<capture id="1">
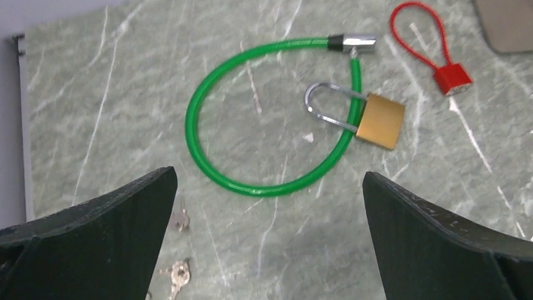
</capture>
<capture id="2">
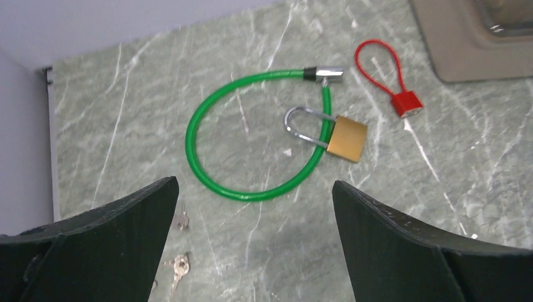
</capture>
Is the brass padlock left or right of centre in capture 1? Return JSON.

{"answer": "right"}

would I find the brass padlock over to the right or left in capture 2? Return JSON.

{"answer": "right"}

